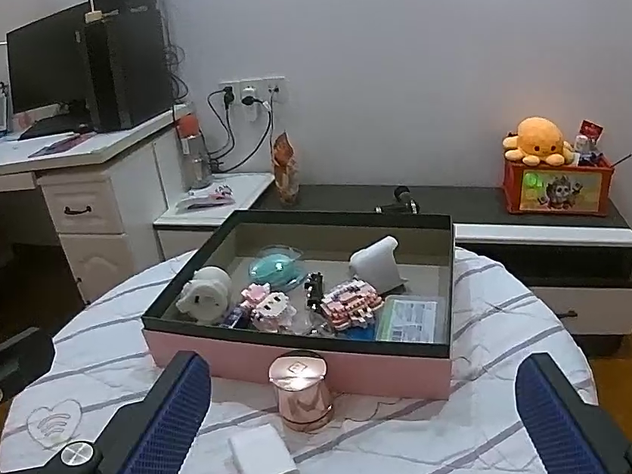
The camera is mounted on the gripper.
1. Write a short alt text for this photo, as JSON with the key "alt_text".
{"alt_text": "An open box of assorted small items on a round table with a white patterned cover, with a desk and low cabinets against the wall behind."}
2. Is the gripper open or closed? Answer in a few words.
It is open.
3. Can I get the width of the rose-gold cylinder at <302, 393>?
about 4.1 cm
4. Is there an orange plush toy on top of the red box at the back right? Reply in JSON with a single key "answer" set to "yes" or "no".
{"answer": "yes"}
